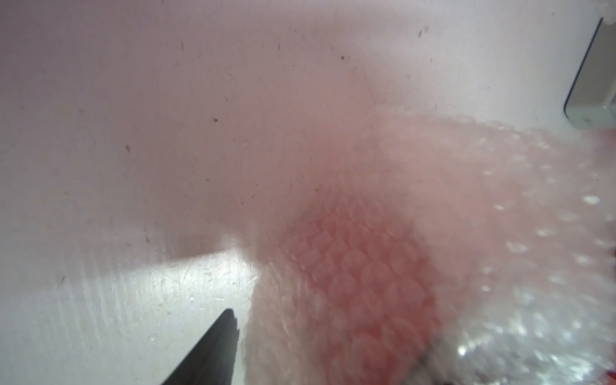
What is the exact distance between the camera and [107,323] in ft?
0.336

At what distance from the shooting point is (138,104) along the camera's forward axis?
0.285 feet

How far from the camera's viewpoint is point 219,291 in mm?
122

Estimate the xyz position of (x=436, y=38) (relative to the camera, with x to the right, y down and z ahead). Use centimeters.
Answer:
(7.4, -8.3, 13.5)

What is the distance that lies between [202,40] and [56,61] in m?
0.048

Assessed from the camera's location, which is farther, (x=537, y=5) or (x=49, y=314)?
(x=537, y=5)

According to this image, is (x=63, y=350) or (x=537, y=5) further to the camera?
(x=537, y=5)

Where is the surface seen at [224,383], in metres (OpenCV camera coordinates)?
(-0.030, 0.064, 0.081)

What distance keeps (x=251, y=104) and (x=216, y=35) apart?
27mm

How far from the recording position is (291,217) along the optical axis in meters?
0.126

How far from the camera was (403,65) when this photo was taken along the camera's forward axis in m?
0.130

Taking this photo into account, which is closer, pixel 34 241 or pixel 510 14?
pixel 34 241

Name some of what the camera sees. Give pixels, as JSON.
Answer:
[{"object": "red mug", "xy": [357, 276]}]

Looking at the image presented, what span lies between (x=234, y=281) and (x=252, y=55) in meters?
0.105

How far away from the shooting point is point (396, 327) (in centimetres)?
7.0

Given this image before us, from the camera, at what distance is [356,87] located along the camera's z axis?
0.121m

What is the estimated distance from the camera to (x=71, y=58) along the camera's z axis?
7.6cm

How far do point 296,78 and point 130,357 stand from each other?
150 mm
